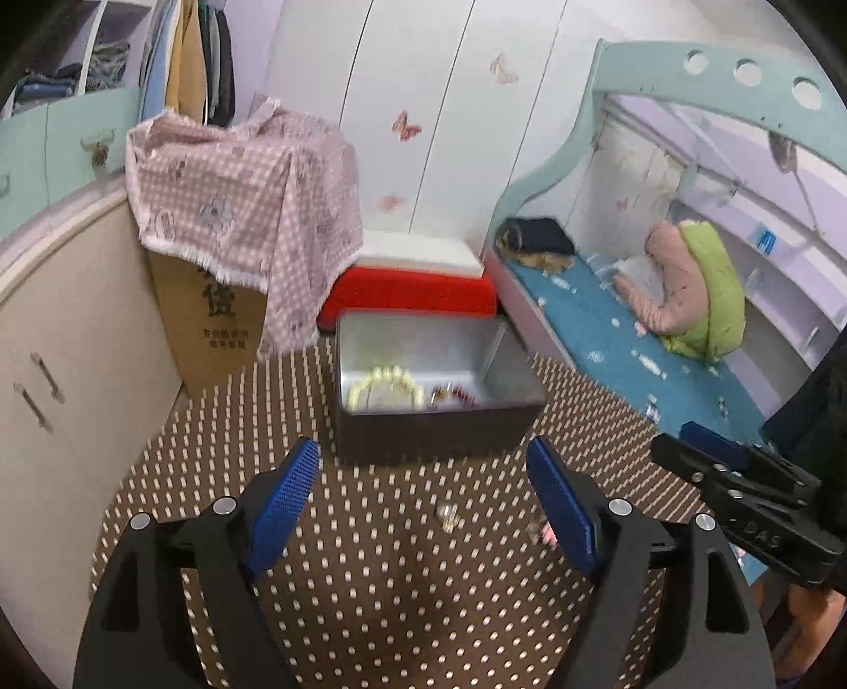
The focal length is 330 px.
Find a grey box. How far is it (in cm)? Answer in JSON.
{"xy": [475, 352], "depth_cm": 30.4}
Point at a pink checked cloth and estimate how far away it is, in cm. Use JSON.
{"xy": [257, 202], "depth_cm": 56.4}
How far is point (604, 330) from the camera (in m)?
1.104
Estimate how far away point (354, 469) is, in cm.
22.3
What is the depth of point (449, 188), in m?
1.369
